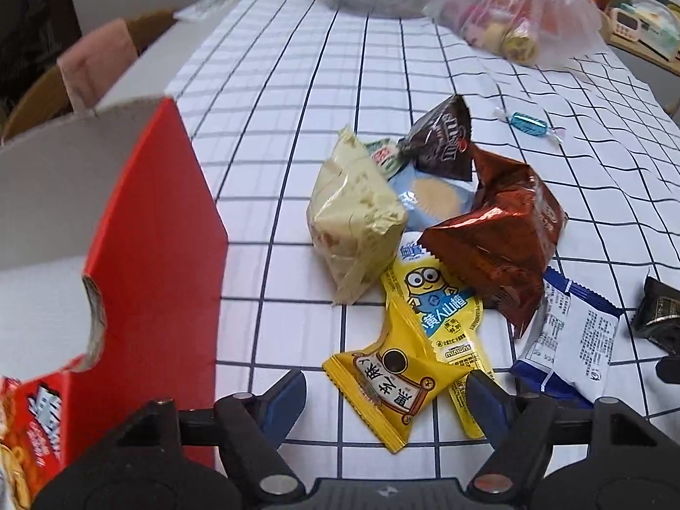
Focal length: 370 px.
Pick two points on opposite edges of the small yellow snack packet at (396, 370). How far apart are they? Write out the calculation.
Physical size ≈ 4.9 cm
Endpoints: (356, 411), (427, 340)
Apparent size = √((427 − 356)² + (411 − 340)²) = 100 px
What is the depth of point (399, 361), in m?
0.162
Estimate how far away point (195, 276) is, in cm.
15.9
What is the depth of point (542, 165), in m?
0.280
